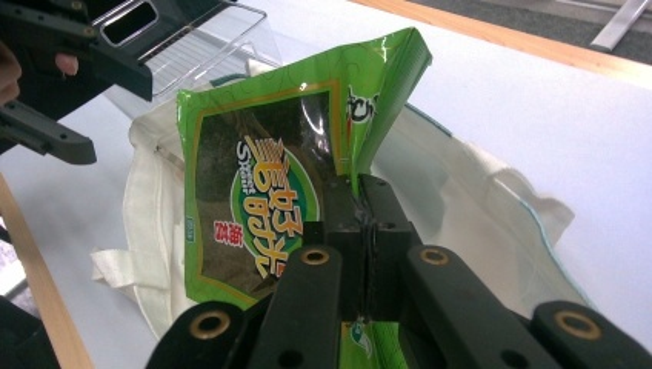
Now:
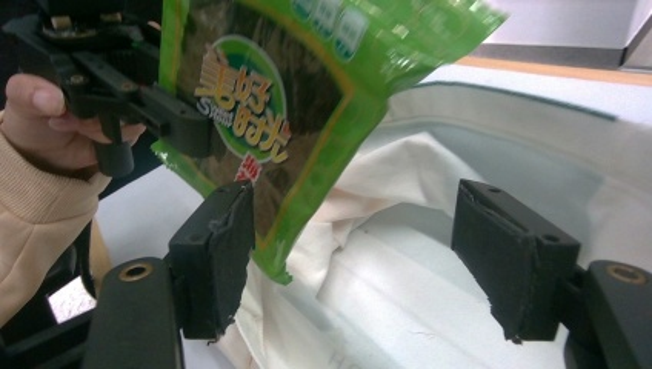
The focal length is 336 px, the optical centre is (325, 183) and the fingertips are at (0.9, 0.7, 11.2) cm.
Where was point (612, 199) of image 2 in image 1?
[454, 191]
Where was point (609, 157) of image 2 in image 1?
[451, 162]
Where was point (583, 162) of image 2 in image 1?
[437, 160]
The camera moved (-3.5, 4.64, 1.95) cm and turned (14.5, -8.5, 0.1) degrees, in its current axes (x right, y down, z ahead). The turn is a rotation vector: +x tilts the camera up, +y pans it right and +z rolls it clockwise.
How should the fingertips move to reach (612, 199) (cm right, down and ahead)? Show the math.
Match in image 1: (454, 191)
Lens distortion: small
Without the rotation = (454, 191) rotated by (-14.5, 8.5, -0.1) degrees = (522, 282)
Parallax in x = 522 - 612 = -90 px
Pixels from centre = 522 - 325 = 197 px
Depth = (focal length * move right - pixels from centre * move ahead) / parallax = (336 * (-3.5) - 197 * 1.95) / (-90) = (-1176 - 384.15) / (-90) = -1560.15 / (-90) = 17.3 cm
Right of the camera ≈ 15.0 cm
Down from the camera ≈ 0.8 cm
Offset = (right, down, depth) - fingertips = (15.0, 0.8, 17.3) - (0.9, 0.7, 11.2) = (14.1, 0.1, 6.1) cm
Would closing now pinch that exact spot? no
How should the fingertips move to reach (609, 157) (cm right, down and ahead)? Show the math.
Match in image 1: (451, 162)
Lens distortion: small
Without the rotation = (451, 162) rotated by (-14.5, 8.5, -0.1) degrees = (515, 249)
Parallax in x = 515 - 609 = -94 px
Pixels from centre = 515 - 325 = 190 px
Depth = (focal length * move right - pixels from centre * move ahead) / parallax = (336 * (-3.5) - 190 * 1.95) / (-94) = (-1176 - 370.5) / (-94) = -1546.5 / (-94) = 16.5 cm
Right of the camera ≈ 14.2 cm
Down from the camera ≈ -1.3 cm
Offset = (right, down, depth) - fingertips = (14.2, -1.3, 16.5) - (0.9, 0.7, 11.2) = (13.3, -2.0, 5.3) cm
Would closing now pinch that exact spot? no
